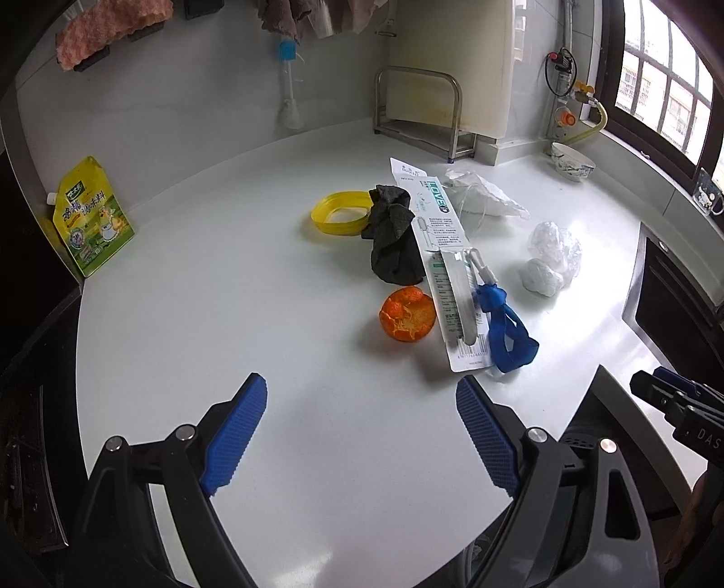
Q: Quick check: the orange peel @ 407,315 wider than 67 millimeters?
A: nope
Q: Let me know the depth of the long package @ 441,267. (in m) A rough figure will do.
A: Estimated at 0.22 meters.
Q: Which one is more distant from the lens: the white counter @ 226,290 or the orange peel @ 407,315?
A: Probably the white counter.
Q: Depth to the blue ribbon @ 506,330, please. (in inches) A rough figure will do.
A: Roughly 9 inches.
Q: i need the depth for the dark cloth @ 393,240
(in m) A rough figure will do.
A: It's roughly 0.24 meters from the lens.
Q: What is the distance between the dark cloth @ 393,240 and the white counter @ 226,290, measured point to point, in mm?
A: 175 millimeters
